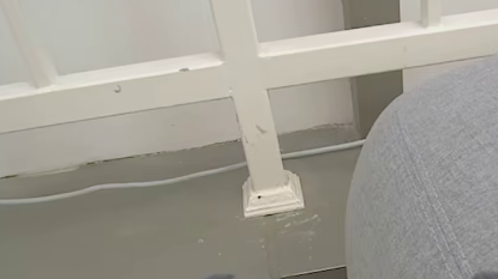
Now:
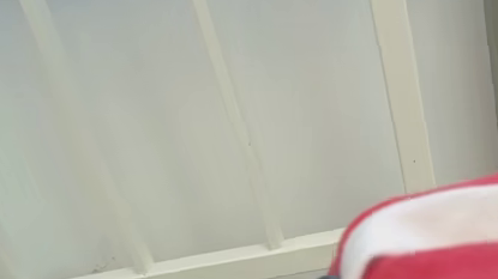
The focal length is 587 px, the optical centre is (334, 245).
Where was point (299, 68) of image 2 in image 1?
out of view
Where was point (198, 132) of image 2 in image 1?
out of view
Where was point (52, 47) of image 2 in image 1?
out of view
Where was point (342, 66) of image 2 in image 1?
out of view
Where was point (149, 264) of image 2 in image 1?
out of view
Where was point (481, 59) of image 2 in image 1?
out of view
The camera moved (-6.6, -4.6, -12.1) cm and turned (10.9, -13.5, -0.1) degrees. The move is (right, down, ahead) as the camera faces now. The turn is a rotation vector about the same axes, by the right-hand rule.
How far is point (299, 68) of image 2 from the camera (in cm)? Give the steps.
In image 1: out of view, so can't triangulate
Estimated depth ~ 92.4 cm
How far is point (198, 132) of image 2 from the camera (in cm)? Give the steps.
In image 1: out of view, so can't triangulate
Estimated depth ~ 98.1 cm
